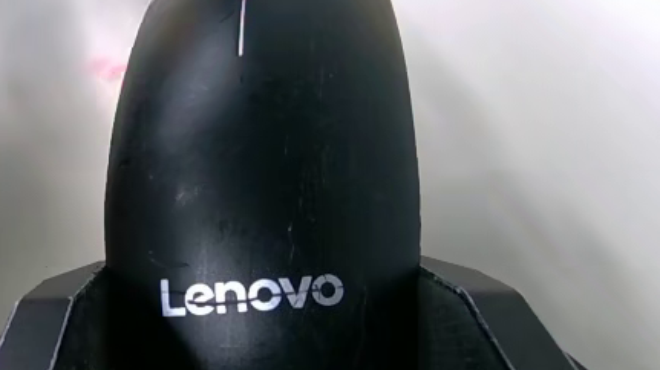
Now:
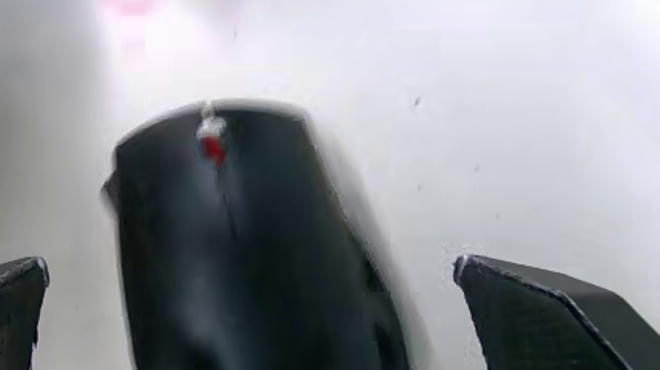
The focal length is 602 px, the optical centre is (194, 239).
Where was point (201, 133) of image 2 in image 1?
moved
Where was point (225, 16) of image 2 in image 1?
hidden
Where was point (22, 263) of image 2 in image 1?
on the gripper
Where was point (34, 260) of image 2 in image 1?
on the gripper
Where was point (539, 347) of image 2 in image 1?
on the gripper
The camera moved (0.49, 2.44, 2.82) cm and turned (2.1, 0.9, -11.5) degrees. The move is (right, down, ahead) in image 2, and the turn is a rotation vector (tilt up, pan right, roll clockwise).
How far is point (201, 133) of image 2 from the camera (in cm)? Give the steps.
Same point in image 1: it moved, so can't triangulate
Depth by eye ≈ 16.8 cm
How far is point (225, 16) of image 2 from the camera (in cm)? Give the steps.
Same point in image 1: hidden, so can't triangulate
Depth by eye ≈ 25.1 cm
